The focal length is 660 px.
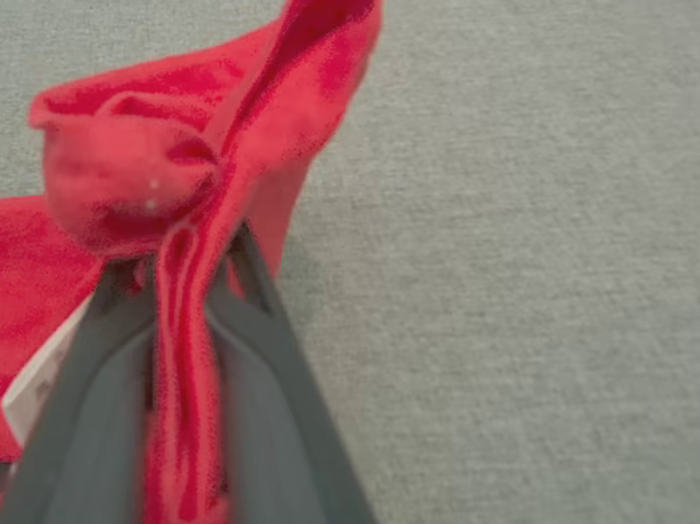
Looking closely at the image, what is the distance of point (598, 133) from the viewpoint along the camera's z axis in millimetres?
224

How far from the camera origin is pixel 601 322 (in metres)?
0.18

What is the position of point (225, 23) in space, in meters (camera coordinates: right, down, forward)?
(-0.047, -0.093, 0.244)

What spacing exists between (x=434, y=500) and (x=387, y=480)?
0.033 feet

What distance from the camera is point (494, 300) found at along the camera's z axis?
0.18 meters

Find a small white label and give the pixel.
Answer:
(34,386)

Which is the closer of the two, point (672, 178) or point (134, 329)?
point (134, 329)

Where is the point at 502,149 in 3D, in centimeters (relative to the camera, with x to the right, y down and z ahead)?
(4.6, -3.6, 21.5)

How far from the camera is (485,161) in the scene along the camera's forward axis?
211mm

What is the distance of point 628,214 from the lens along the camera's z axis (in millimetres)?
205

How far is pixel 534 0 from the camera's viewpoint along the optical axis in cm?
26.9

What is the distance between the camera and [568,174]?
0.21 metres

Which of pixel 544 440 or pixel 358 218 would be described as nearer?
pixel 544 440

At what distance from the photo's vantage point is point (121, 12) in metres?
0.25

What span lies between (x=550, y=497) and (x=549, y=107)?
0.412ft

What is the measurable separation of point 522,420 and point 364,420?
0.117ft
